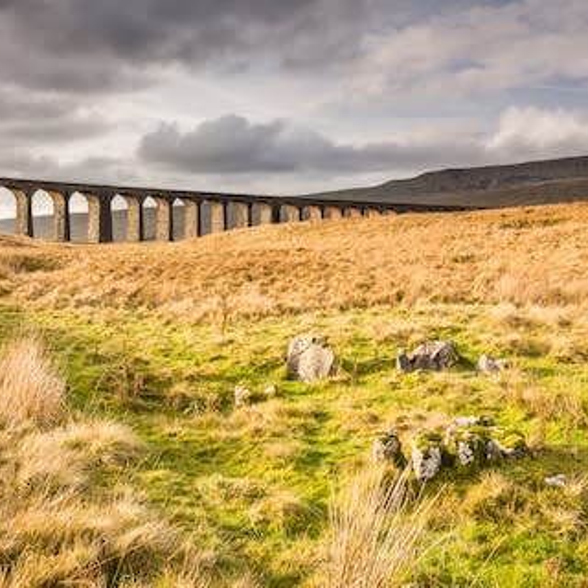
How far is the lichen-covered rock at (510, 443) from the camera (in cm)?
534.0
